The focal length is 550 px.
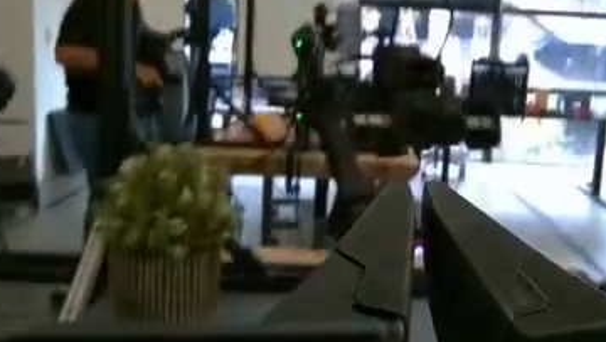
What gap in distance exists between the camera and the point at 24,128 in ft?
10.784

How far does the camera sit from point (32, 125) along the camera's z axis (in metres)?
3.296

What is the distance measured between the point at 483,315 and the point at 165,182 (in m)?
0.650

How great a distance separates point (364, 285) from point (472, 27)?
15.489 feet

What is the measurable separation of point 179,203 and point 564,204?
3.966 metres

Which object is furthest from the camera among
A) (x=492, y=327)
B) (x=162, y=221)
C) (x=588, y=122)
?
(x=588, y=122)

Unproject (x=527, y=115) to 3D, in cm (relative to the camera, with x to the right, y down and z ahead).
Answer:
(189.1, -46.2, 442.5)

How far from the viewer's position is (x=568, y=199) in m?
4.162

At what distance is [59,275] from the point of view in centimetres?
94.6

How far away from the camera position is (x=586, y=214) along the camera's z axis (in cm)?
379.2

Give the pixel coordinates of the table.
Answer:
[258,160]

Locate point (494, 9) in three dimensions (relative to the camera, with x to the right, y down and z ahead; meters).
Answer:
(1.593, -1.347, 4.351)

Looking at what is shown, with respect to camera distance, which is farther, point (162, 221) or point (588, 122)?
point (588, 122)

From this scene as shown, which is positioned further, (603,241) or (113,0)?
(603,241)

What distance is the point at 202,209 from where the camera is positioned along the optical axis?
693mm

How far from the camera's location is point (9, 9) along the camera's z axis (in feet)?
10.507

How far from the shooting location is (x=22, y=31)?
323.3cm

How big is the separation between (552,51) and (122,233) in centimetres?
447.3
